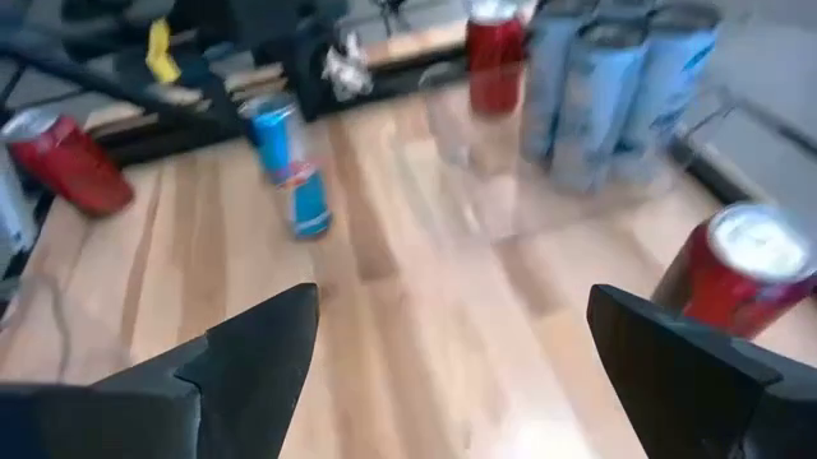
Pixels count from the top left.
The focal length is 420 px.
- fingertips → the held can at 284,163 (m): 0.314
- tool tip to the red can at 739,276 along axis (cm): 11.1
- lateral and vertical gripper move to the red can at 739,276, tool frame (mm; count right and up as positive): 171, -49
